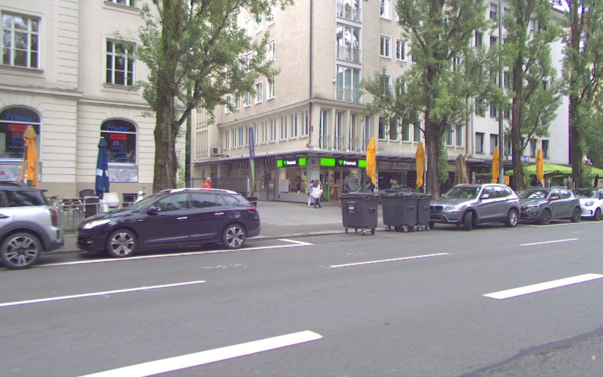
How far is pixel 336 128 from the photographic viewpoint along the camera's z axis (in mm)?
30194

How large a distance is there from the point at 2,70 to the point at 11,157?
11.6 ft

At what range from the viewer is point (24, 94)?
1767 cm

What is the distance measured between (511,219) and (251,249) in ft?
40.7

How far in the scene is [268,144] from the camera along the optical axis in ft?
107

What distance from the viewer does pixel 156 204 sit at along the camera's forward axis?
9563 mm

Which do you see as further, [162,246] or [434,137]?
[434,137]

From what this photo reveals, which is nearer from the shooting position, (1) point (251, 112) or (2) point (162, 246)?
(2) point (162, 246)

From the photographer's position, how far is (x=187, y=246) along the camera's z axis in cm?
1021

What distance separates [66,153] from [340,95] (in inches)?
692

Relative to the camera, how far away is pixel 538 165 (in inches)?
1221

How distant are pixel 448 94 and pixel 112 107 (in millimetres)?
16661

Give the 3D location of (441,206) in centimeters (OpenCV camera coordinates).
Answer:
(507, 62, 1618)

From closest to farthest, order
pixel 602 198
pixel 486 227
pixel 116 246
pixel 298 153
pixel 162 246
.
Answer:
pixel 116 246
pixel 162 246
pixel 486 227
pixel 602 198
pixel 298 153

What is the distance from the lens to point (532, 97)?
2889 cm

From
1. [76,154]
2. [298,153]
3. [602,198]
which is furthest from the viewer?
[298,153]

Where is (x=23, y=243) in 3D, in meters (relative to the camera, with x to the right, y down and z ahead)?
(-5.31, 1.02, 7.86)

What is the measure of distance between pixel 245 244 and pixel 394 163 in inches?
918

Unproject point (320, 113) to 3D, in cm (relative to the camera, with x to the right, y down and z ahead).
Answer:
(126, -481, 2891)

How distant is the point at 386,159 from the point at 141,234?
24.7 metres

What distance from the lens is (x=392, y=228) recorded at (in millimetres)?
15086

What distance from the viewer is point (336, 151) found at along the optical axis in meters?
29.3
